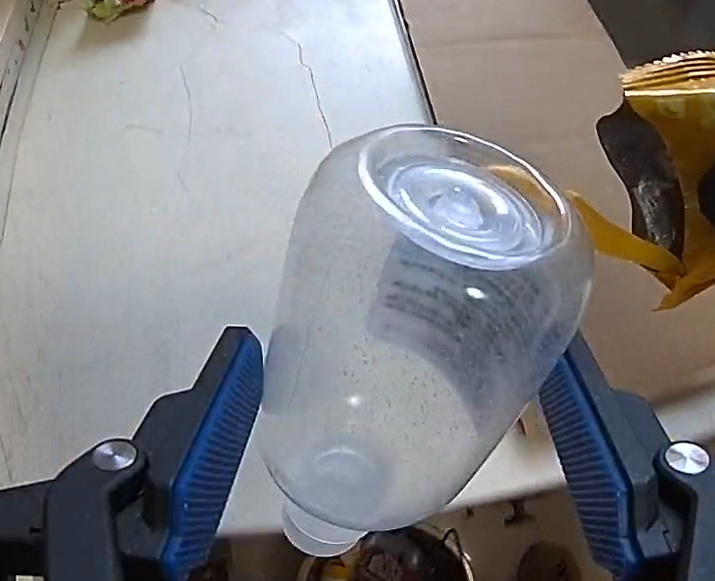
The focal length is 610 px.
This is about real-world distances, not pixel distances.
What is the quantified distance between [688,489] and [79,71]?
0.464 metres

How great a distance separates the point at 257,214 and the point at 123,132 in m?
0.119

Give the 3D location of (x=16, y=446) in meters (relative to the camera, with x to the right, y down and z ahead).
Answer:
(-0.196, 0.097, 0.305)

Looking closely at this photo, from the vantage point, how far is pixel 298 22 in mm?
423

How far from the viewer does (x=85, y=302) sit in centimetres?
33.9

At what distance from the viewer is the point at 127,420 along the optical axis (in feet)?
1.028

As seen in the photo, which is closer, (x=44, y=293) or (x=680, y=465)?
(x=680, y=465)

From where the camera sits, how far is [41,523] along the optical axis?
2.86 inches

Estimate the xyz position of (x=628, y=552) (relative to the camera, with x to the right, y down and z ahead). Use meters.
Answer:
(0.034, 0.035, 0.068)

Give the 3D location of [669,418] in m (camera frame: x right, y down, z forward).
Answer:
(0.175, 0.079, 0.310)

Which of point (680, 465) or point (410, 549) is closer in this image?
point (680, 465)

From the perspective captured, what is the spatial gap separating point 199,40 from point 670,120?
14.83 inches

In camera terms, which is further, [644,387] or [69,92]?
[69,92]

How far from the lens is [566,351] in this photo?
10.5cm

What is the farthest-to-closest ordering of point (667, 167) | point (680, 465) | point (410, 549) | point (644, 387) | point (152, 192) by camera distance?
point (410, 549) > point (152, 192) > point (644, 387) > point (667, 167) > point (680, 465)

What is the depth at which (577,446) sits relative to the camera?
0.091 meters

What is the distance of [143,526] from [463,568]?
0.762 m

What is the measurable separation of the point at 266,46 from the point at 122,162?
136 mm

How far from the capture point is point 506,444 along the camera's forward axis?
1.014 feet

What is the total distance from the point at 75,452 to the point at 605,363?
298mm

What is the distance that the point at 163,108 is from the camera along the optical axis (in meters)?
0.392

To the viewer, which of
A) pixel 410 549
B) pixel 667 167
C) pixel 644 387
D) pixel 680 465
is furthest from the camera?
pixel 410 549

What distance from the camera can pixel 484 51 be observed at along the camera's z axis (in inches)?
15.85
